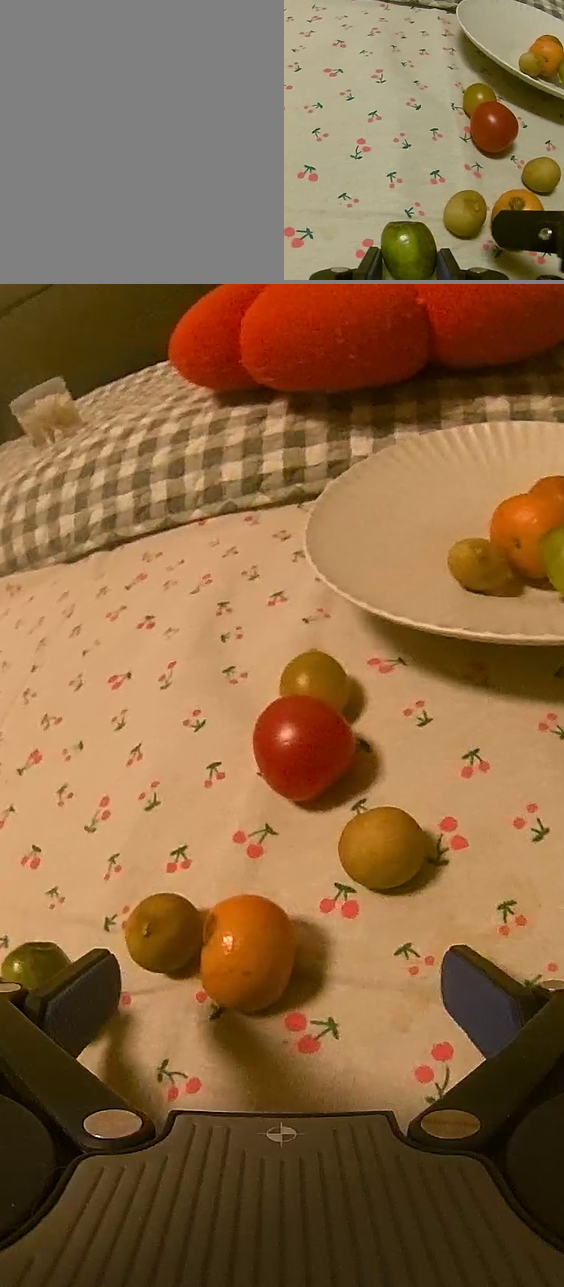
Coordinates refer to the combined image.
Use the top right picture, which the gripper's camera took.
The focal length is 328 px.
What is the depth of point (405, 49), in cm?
30.8
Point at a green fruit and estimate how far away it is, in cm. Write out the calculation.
Pixel: (409, 253)
Edges: (382, 255), (436, 255)
Size in the image = 436 - 382 = 54 px
Physical size ~ 2.5 cm
Distance = focal length * physical size / size in the image = 328 * 2.5 / 54 = 15.2 cm
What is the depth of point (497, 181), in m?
0.231
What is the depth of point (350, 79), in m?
0.265
